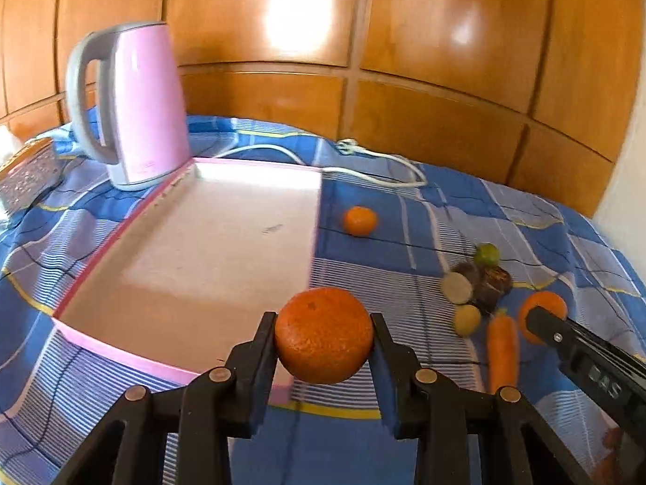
Between the pink kettle at column 137, row 105 and the small yellow fruit at column 466, row 319, the one that lies farther from the camera is the pink kettle.
Width-wise, the small tangerine at column 360, row 220 comes in at 3.9 centimetres.
Along the camera's viewing axis, the carrot at column 501, row 351 is 18.3 centimetres out.
The Euclidean distance from the cut pale slice at column 457, row 288 to the pink tray at column 90, row 288 measures 32.4 centimetres.
